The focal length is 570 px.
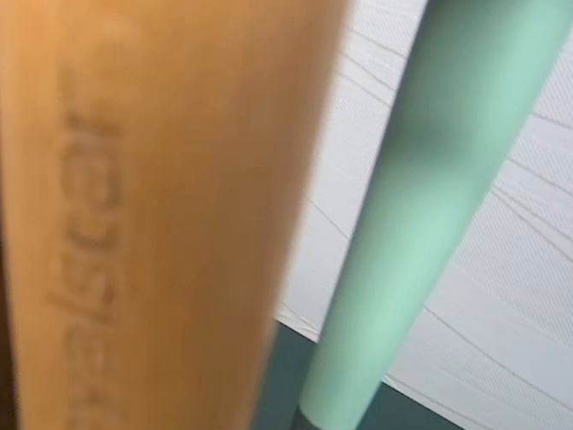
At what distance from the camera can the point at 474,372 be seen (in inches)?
24.78

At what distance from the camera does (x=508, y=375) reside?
24.46 inches

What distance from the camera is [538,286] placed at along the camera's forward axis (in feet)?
1.930

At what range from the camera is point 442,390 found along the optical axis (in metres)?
0.645

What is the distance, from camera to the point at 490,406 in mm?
634
